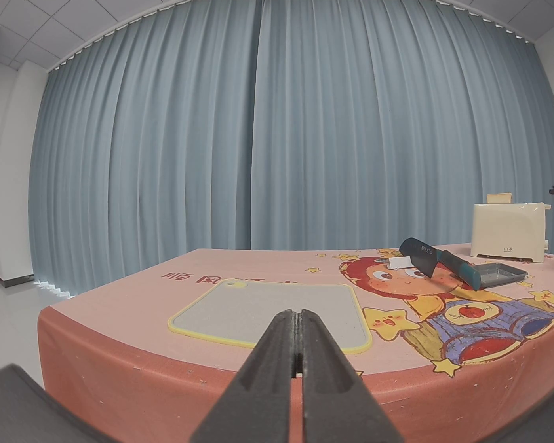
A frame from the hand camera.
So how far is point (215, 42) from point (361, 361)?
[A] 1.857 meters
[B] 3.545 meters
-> [A] 1.857 meters
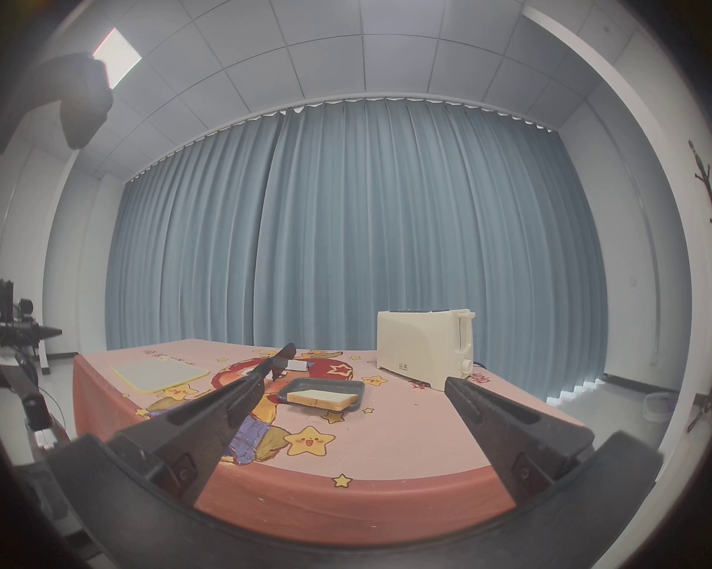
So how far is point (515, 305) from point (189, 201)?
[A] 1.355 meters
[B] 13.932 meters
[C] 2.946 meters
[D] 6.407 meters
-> [C] 2.946 meters
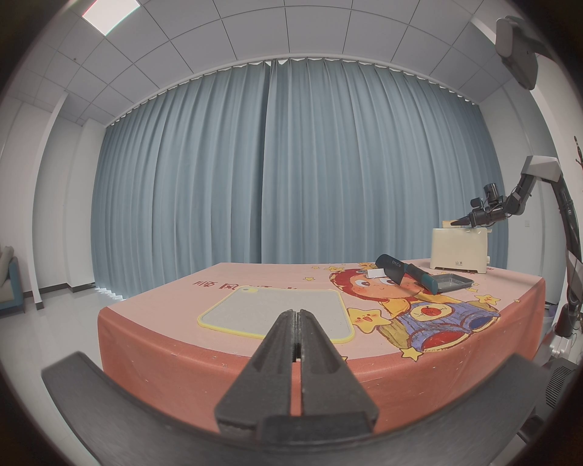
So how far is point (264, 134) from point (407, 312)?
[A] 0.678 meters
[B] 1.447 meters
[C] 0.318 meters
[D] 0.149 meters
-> [B] 1.447 meters
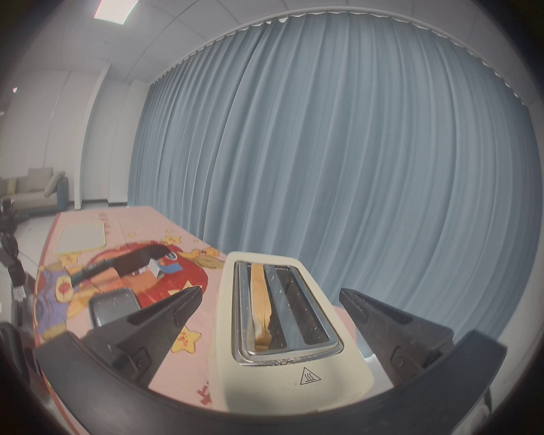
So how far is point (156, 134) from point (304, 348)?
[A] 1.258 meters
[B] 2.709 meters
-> [B] 2.709 meters
